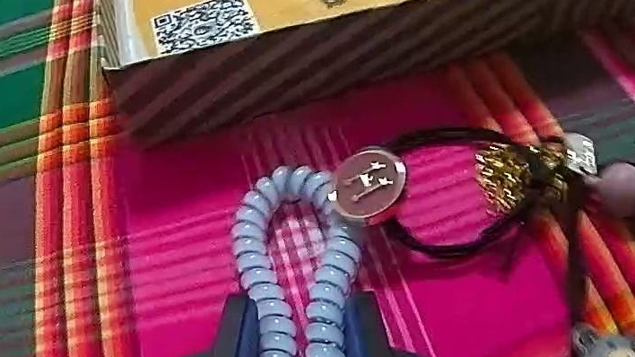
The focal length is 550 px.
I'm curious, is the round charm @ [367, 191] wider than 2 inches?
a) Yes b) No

b) No

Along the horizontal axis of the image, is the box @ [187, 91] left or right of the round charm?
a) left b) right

a) left

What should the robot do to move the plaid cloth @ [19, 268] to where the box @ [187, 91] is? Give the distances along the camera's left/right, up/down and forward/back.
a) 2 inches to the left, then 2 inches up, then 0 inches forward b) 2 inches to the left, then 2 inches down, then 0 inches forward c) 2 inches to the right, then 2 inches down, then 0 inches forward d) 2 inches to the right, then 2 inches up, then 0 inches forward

d) 2 inches to the right, then 2 inches up, then 0 inches forward

